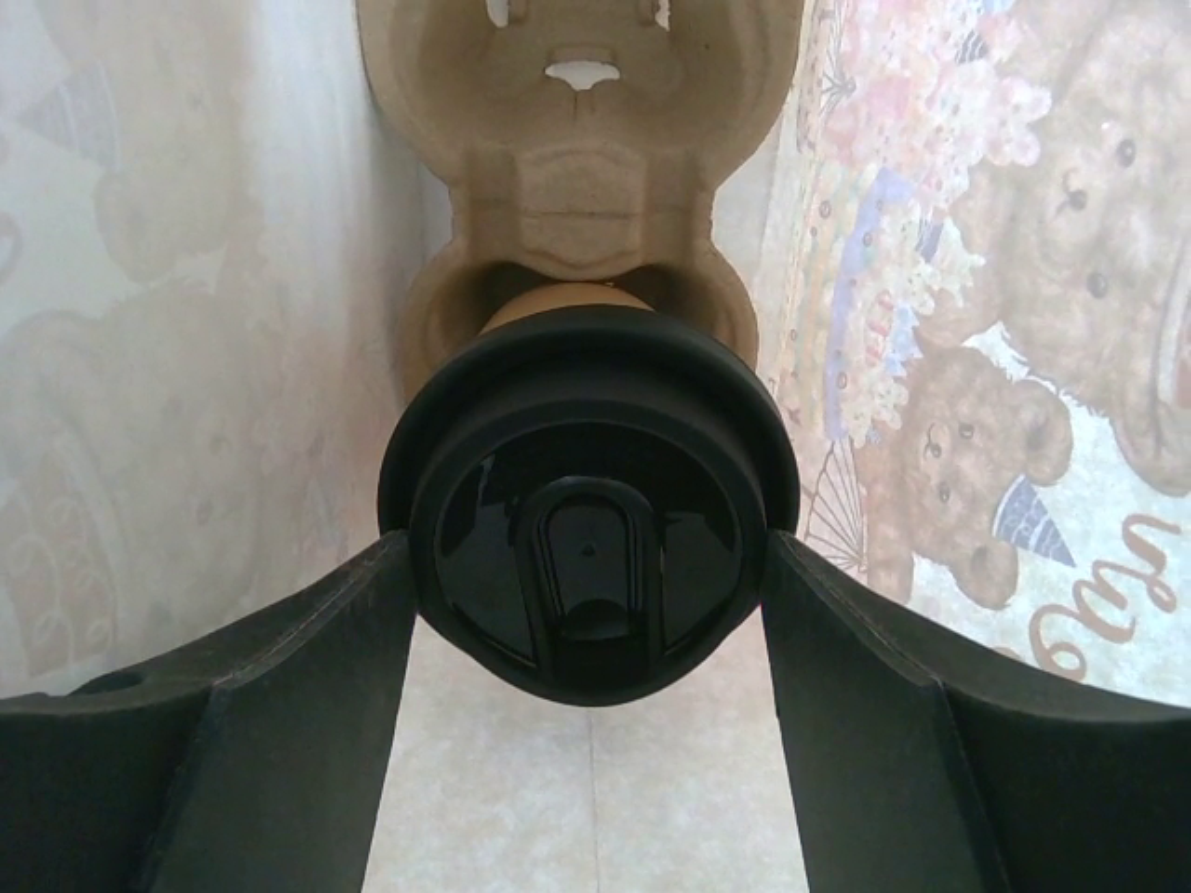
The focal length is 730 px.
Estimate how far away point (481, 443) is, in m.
0.127
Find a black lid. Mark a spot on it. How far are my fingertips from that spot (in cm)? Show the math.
Where the fingertips would meet: at (589, 548), depth ≈ 14.9 cm
Black lid: at (588, 475), depth ≈ 13.2 cm
Ahead = object depth - fingertip depth = 13.2 - 14.9 = -1.7 cm
Right of the fingertips ≈ 0.0 cm
Down from the fingertips ≈ -1.5 cm
Distance = √(ahead² + right² + down²) = √((-1.7)² + 0.0² + (-1.5)²) = 2.3 cm
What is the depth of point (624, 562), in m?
0.141
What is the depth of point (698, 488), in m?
0.133
